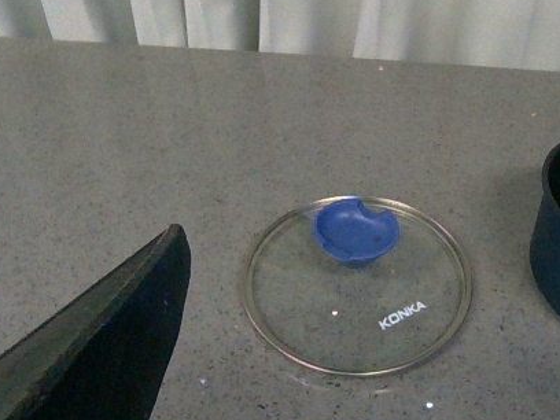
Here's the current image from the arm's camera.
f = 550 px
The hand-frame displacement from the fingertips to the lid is 0.4 cm left, 22.9 cm down and 21.5 cm forward.
